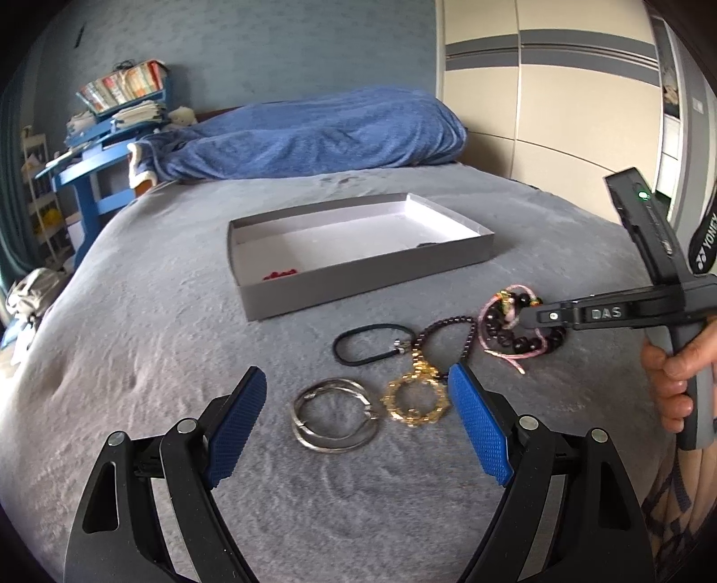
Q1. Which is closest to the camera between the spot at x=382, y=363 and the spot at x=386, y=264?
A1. The spot at x=382, y=363

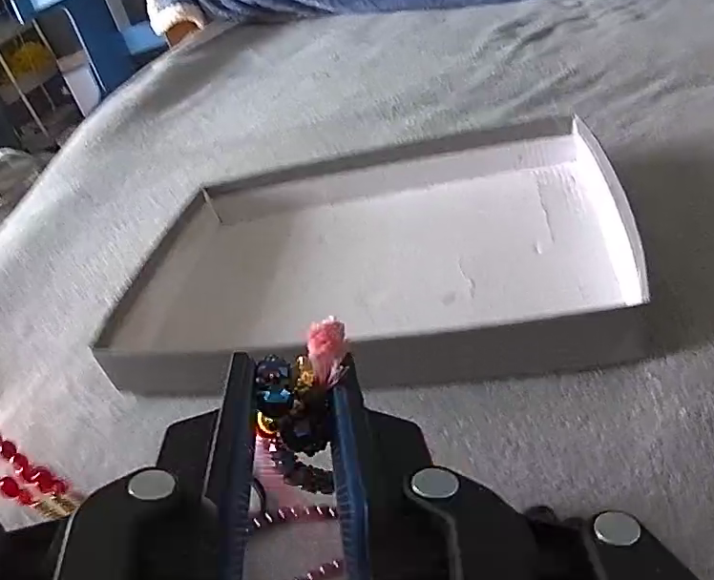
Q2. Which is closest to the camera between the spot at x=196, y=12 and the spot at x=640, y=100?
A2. The spot at x=640, y=100

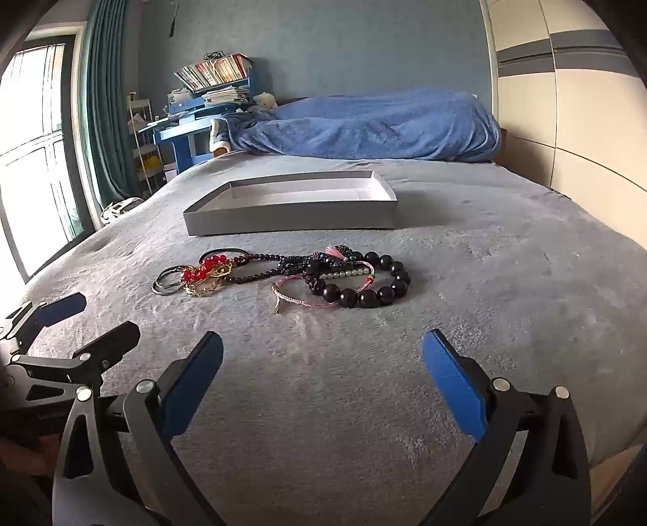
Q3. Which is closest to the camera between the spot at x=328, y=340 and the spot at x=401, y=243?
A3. The spot at x=328, y=340

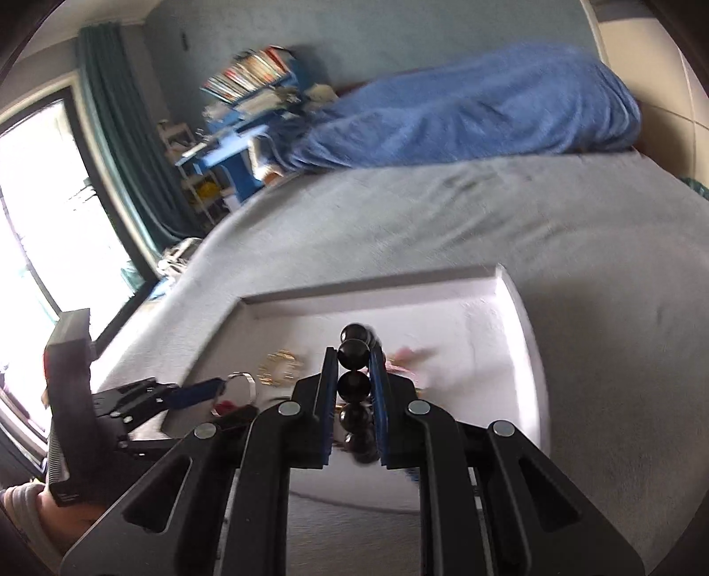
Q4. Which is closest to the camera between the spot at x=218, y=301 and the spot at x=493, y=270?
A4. The spot at x=493, y=270

